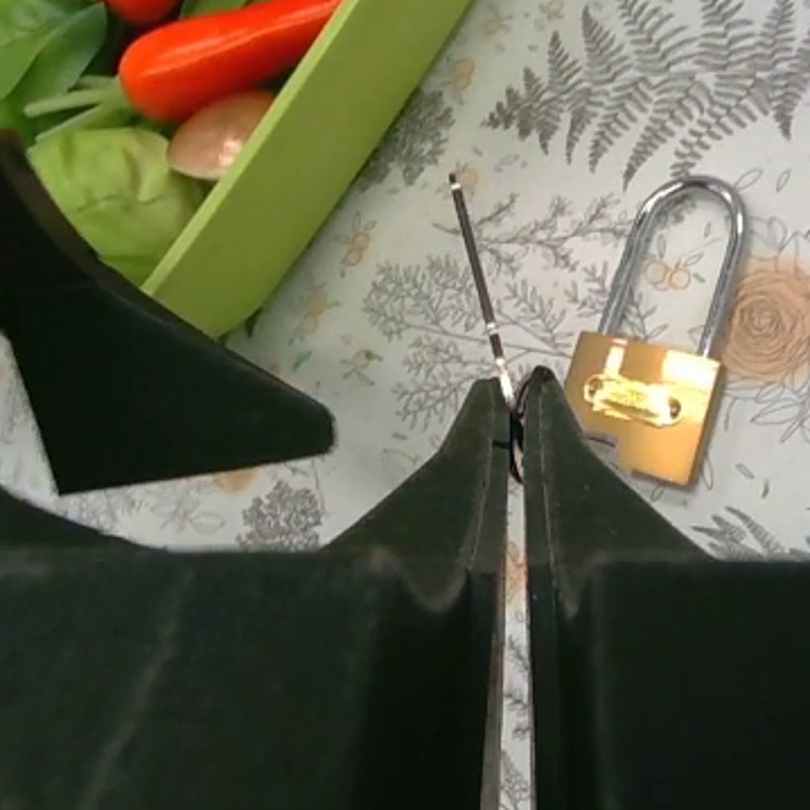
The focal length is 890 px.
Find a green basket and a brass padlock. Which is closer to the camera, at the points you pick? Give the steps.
Green basket: at (339, 102), depth ≈ 37.8 cm
Brass padlock: at (641, 395), depth ≈ 31.5 cm
Compare the depths: 31.5 < 37.8
Answer: brass padlock
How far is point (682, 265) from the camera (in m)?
0.34
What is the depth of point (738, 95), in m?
0.35
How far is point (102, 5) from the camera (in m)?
0.42
